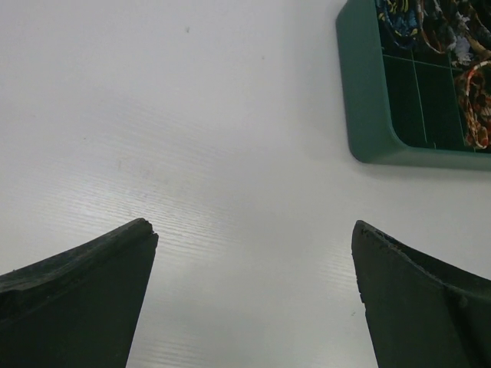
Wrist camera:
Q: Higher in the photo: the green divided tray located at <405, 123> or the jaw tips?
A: The green divided tray located at <405, 123>
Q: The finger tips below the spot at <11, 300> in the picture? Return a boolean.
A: False
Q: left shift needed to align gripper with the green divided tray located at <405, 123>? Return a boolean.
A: False
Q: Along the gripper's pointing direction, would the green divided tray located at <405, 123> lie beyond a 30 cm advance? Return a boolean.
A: False
